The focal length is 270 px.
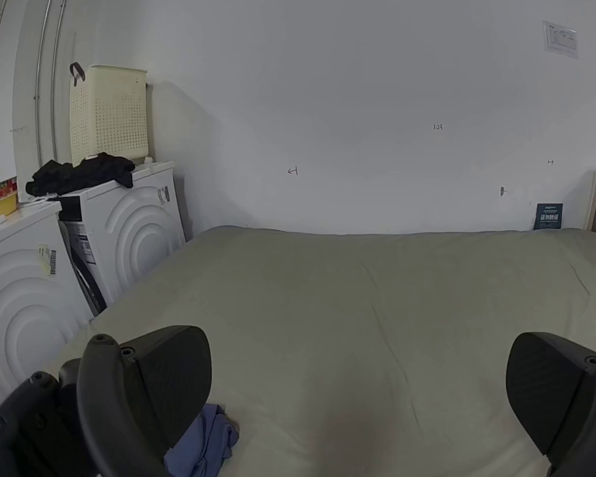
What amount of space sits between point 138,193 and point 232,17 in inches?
35.64

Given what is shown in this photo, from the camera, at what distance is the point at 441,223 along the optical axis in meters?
1.116

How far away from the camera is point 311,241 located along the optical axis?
3.689 ft

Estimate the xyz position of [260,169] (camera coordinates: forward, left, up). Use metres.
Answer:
(1.250, 0.186, 0.318)

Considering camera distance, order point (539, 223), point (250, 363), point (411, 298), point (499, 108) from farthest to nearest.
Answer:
point (539, 223), point (499, 108), point (411, 298), point (250, 363)

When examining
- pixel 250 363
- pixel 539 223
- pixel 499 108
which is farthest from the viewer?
pixel 539 223

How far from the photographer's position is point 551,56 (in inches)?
25.29

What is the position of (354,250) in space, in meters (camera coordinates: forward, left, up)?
(1.007, -0.209, -0.046)

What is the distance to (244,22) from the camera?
0.993 meters

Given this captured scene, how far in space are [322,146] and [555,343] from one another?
1.165 m

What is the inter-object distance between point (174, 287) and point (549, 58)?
1824mm

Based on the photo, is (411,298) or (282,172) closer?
(411,298)

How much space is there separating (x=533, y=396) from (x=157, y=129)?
166.5 centimetres

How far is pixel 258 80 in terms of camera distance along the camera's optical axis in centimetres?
109.0

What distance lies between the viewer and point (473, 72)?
0.820m

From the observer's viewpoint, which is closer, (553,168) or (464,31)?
(464,31)

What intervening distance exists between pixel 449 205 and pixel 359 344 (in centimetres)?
83.4

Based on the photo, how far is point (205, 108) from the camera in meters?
1.208

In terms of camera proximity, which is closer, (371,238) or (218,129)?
(371,238)

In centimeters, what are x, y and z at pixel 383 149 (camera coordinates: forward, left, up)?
(106.5, -35.7, 37.7)

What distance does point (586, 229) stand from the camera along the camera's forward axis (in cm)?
85.9

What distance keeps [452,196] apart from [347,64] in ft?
2.468

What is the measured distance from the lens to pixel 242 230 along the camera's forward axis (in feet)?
4.187
